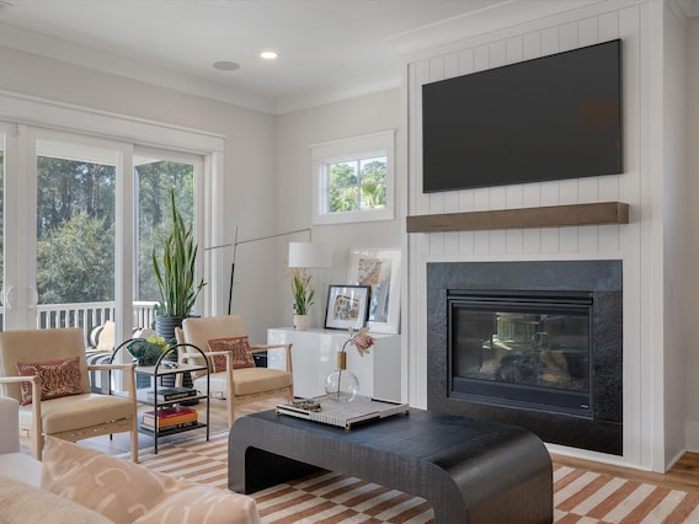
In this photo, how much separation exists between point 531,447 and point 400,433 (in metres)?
0.59

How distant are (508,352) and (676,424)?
1.07 meters

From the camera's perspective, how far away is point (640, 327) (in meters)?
3.58

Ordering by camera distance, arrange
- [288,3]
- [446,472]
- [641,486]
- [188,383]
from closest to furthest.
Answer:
[446,472]
[641,486]
[288,3]
[188,383]

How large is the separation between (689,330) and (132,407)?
3.46 metres

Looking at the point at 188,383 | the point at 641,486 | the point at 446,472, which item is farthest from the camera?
the point at 188,383

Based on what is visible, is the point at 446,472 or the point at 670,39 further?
the point at 670,39

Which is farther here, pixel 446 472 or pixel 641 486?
pixel 641 486

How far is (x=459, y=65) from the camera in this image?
4.39 m

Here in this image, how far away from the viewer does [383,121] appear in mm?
5514

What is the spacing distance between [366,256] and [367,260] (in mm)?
40

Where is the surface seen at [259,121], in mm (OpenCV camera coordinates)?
(-911, -1420, 6242)

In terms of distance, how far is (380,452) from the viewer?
2.60 metres

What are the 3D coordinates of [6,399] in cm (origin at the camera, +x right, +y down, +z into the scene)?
(-143, 57, 259)

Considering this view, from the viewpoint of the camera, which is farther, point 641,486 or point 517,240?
point 517,240

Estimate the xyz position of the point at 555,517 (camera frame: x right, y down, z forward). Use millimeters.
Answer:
(959, 1188, 2875)

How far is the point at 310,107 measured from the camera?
6103 mm

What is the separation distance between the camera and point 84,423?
10.9ft

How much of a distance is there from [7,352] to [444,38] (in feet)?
11.4

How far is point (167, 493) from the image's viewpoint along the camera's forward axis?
1230 mm

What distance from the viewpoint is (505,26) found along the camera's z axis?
4129mm

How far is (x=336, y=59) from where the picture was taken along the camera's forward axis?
5.14m

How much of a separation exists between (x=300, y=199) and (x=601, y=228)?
320 cm
